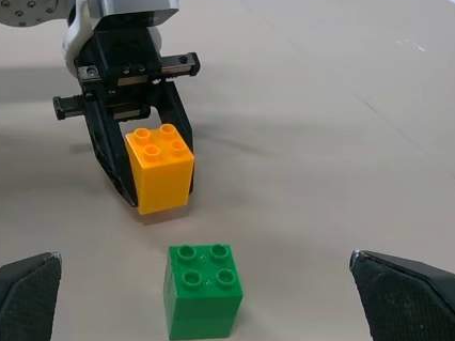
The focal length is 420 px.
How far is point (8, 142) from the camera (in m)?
0.32
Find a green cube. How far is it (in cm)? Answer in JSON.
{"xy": [204, 292], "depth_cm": 19.2}
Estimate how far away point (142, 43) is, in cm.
26.2
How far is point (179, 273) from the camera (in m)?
0.20
